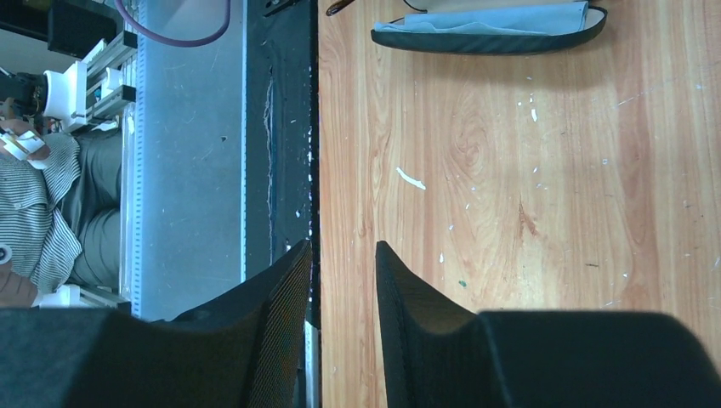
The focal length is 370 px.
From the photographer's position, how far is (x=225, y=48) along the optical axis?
51.0 cm

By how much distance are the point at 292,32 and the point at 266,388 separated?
41.9cm

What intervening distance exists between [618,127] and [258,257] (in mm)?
374

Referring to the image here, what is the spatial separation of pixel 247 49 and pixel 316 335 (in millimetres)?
364

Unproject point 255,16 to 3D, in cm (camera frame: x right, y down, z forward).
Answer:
(-13.0, -23.8, 46.6)

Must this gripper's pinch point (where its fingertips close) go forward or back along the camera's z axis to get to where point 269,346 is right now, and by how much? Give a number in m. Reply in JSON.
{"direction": "back", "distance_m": 0.070}

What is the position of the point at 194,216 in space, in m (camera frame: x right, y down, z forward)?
(-0.246, 0.022, 0.552)

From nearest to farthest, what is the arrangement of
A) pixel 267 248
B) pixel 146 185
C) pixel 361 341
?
pixel 361 341 → pixel 267 248 → pixel 146 185

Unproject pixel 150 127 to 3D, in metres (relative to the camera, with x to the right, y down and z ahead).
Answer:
(-0.379, -0.136, 0.668)

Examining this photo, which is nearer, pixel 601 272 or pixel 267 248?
pixel 601 272

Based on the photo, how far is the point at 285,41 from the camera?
428mm

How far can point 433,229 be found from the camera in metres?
0.299

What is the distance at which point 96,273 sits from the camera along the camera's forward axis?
82.4 centimetres

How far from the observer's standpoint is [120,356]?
3.5 cm

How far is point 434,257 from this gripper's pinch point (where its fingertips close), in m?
0.165

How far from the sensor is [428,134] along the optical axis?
0.997 ft

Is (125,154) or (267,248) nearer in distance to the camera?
(267,248)

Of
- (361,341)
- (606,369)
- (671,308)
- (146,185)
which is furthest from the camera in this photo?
(146,185)

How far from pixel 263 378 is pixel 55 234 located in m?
1.046

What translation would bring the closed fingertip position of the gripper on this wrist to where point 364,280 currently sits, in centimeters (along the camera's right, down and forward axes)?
(1.2, 5.3, 19.3)

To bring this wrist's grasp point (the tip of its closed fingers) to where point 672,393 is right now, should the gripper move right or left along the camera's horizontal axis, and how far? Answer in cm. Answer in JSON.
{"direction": "right", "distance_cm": 3.1}

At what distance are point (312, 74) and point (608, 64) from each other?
27.6 cm

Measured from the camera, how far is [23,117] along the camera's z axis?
83.5 cm

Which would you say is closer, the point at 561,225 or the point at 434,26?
the point at 561,225

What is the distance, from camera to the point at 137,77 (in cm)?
71.7

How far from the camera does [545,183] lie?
0.805 feet

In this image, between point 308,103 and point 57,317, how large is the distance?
0.388m
